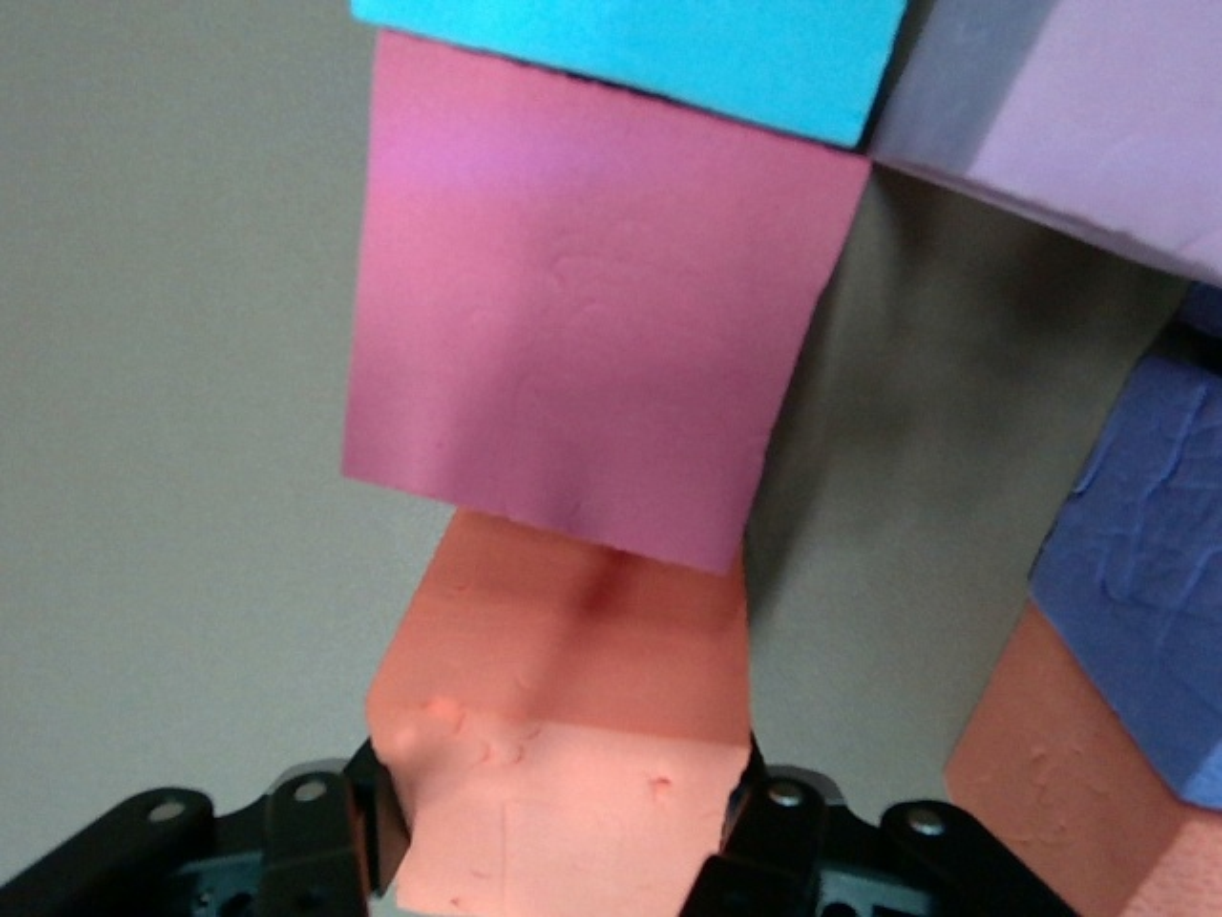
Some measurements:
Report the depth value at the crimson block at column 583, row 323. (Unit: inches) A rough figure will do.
4in

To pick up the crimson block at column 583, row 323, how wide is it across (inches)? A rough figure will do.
2in

